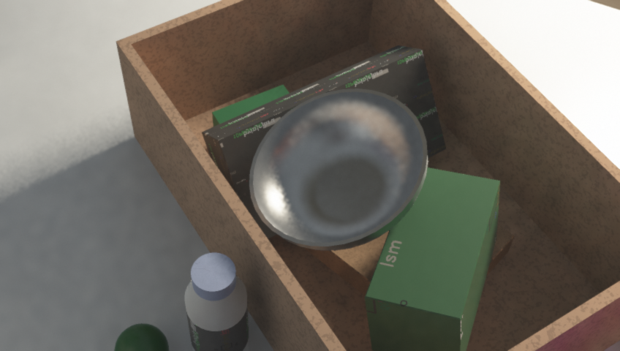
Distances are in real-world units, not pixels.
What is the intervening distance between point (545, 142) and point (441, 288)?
0.174m

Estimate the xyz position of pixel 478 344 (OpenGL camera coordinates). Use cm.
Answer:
(13.1, -13.1, -68.1)

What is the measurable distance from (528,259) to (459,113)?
0.144m

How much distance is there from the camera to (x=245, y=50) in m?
0.780

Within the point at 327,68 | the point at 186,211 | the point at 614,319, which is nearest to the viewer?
the point at 614,319

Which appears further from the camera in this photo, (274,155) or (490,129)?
(490,129)

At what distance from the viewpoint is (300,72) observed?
2.773 ft

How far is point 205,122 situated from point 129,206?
4.33 inches

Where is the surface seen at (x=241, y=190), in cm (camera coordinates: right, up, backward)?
(-5.3, -1.2, -68.4)

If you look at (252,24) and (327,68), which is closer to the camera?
(252,24)

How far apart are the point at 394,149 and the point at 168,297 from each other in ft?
0.704

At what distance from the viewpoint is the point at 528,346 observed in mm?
552

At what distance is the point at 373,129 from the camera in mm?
674

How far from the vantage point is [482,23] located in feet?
2.954

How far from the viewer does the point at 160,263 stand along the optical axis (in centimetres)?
71.7

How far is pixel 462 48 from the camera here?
735 millimetres

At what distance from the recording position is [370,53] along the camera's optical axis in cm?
86.5
